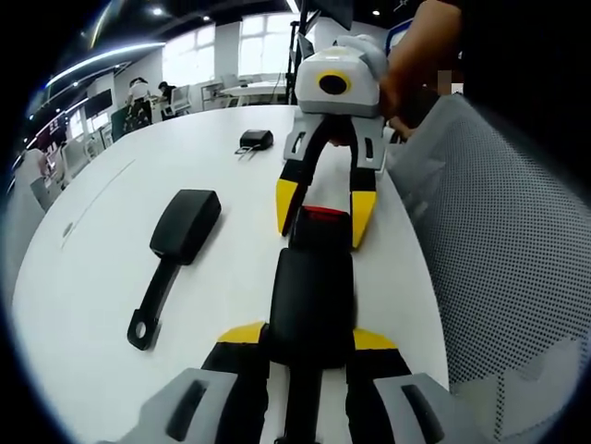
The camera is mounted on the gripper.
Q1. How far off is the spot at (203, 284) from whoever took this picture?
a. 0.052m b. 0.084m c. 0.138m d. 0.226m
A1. c.

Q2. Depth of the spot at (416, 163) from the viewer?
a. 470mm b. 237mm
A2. b.

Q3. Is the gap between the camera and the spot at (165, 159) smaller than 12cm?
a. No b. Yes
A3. a.

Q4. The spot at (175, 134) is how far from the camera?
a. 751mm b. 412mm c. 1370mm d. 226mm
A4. b.

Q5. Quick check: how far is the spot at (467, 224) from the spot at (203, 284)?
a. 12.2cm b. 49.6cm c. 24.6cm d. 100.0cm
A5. c.

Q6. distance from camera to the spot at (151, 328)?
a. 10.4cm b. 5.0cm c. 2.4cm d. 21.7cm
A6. a.

